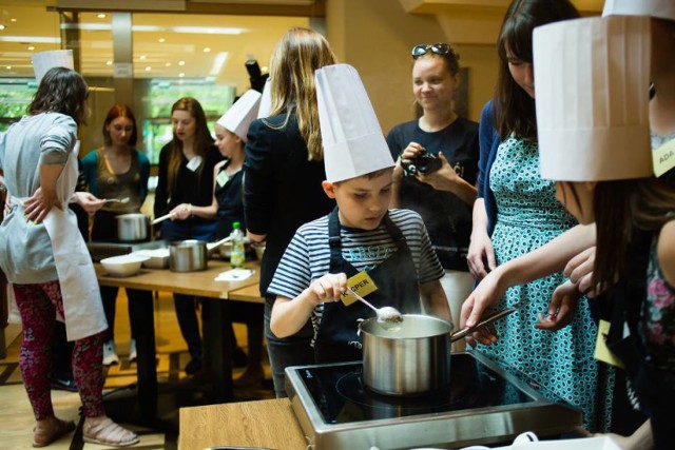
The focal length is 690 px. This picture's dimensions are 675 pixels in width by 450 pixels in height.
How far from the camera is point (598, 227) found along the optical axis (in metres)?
0.76

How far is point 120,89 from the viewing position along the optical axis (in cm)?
424

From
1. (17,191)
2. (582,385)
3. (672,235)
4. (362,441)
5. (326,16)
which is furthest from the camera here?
(326,16)

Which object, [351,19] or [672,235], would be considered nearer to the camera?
[672,235]

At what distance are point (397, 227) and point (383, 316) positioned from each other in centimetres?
33

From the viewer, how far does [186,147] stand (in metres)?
3.53

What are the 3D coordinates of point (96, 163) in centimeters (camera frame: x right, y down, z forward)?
(-126, -32, 360)

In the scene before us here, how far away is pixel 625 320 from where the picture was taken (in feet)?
2.53

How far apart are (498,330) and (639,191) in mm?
713

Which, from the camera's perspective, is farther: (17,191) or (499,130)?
(17,191)

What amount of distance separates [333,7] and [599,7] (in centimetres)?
155

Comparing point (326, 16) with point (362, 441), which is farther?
point (326, 16)

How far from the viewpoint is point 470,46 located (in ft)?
10.4

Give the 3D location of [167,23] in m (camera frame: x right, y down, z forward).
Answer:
(-1.06, -1.25, 4.27)

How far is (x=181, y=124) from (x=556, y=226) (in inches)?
98.2

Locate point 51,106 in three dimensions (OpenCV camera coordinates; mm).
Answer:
(-1056, -436, 2541)

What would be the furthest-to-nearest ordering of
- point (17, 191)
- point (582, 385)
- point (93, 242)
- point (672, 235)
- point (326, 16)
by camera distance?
point (326, 16), point (93, 242), point (17, 191), point (582, 385), point (672, 235)

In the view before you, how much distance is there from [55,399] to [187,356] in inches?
30.4

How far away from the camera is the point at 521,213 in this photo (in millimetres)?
1401

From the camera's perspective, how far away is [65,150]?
7.91 feet

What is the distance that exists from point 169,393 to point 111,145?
4.37ft

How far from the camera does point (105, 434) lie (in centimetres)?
272

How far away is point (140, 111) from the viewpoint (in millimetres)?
4336
